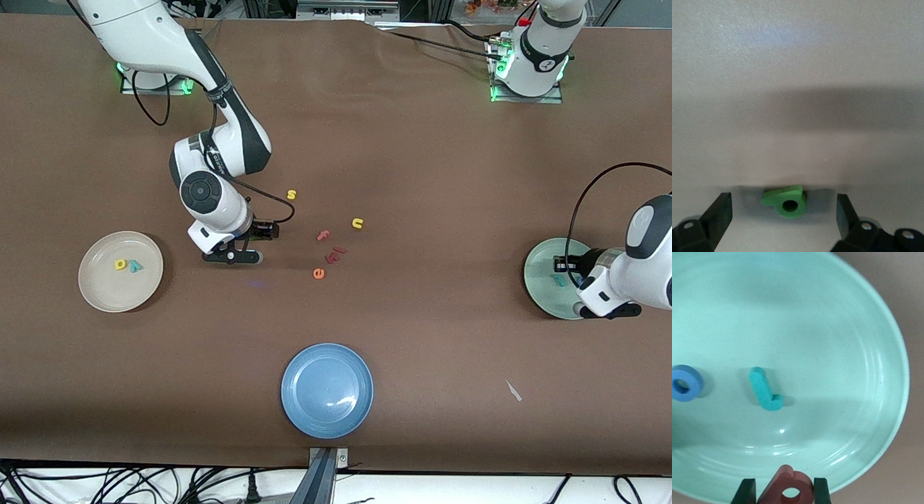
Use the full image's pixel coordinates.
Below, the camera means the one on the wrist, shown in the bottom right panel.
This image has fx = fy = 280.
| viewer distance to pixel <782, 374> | 7.5 inches. |
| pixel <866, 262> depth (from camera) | 6.3 inches. |
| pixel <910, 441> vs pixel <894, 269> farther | Pixel <910, 441>. |
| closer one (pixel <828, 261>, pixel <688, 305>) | Pixel <828, 261>. |
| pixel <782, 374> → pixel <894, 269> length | 3.7 inches. |
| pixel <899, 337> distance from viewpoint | 6.0 inches. |
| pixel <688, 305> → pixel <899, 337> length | 4.8 inches. |
